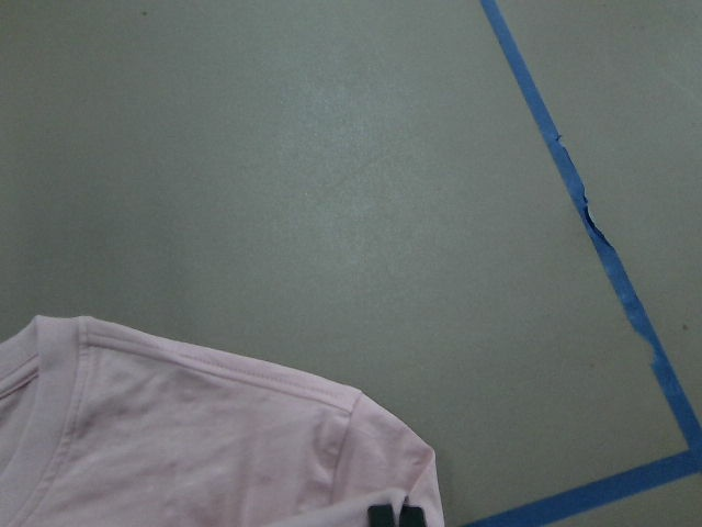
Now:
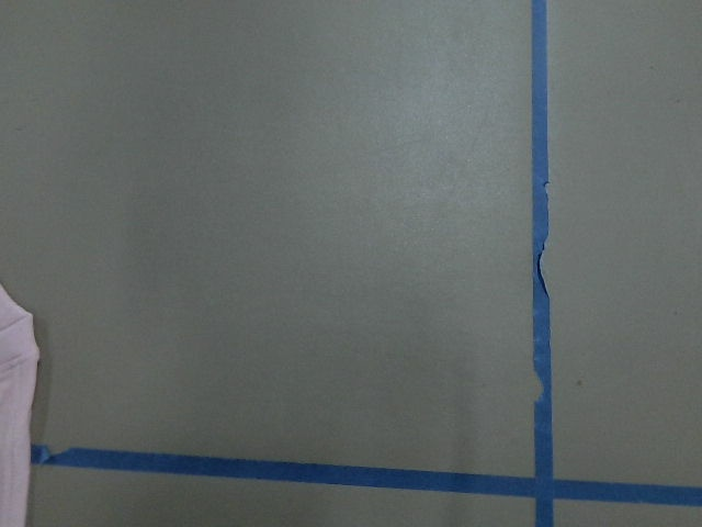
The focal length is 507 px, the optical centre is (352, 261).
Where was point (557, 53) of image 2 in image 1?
[513, 15]
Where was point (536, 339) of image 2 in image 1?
[622, 297]
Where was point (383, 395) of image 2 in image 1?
[491, 418]
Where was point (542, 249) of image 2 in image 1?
[585, 203]
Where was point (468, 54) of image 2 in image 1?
[429, 39]
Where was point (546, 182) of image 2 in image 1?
[558, 137]
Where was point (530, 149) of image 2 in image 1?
[528, 111]
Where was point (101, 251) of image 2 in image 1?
[99, 366]
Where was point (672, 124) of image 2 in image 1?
[648, 49]
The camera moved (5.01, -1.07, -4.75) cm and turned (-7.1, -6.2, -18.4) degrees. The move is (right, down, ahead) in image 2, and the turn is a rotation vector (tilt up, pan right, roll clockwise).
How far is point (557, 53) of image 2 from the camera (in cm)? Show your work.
Same point in image 1: (513, 15)
Lens distortion: small
Without the rotation = (513, 15) rotated by (7.1, 6.2, 18.4) degrees = (678, 0)
Parallax in x = 678 - 557 = 121 px
Pixels from centre = 678 - 352 = 326 px
Depth = (focal length * move right - pixels from centre * move ahead) / parallax = (507 * 5.01 - 326 * (-4.75)) / 121 = (2540.07 - (-1548.5)) / 121 = 4088.57 / 121 = 33.8 cm
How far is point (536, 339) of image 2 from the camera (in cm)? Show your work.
Same point in image 1: (622, 297)
Lens distortion: small
Without the rotation = (622, 297) rotated by (7.1, 6.2, 18.4) degrees = (675, 332)
Parallax in x = 675 - 536 = 139 px
Pixels from centre = 675 - 352 = 323 px
Depth = (focal length * move right - pixels from centre * move ahead) / parallax = (507 * 5.01 - 323 * (-4.75)) / 139 = (2540.07 - (-1534.25)) / 139 = 4074.32 / 139 = 29.3 cm
